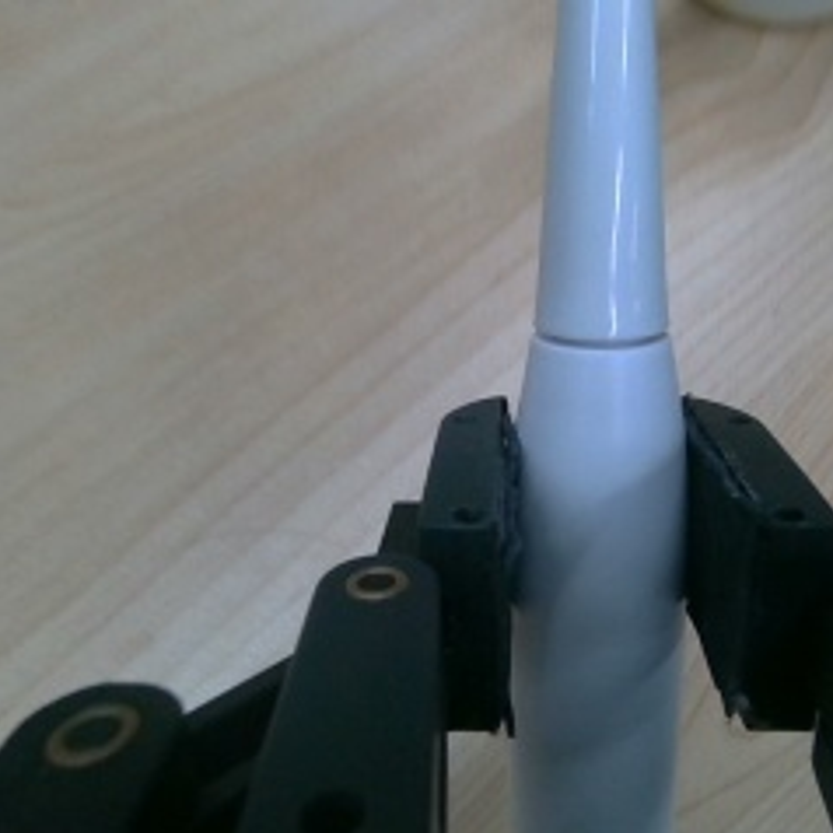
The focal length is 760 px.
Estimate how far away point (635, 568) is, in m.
0.094
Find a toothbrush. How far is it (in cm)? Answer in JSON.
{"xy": [600, 421], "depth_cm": 9.0}
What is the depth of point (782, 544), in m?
0.075
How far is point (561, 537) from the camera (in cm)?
9.4
